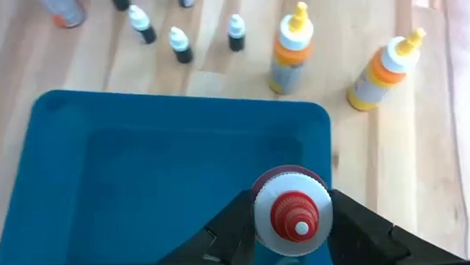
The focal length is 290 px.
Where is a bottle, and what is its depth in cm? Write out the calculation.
Location: (395, 58)
Opposite edges: (374, 54), (400, 80)
Span in the image = √((400 − 374)² + (80 − 54)²) = 37 px
Physical span ≈ 3.4 cm
Distance from the camera = focal length × physical span / span in the image = 290 × 3.4 / 37 = 26.6 cm
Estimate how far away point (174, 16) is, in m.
0.337
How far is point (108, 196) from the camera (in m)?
0.286
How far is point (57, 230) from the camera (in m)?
0.266
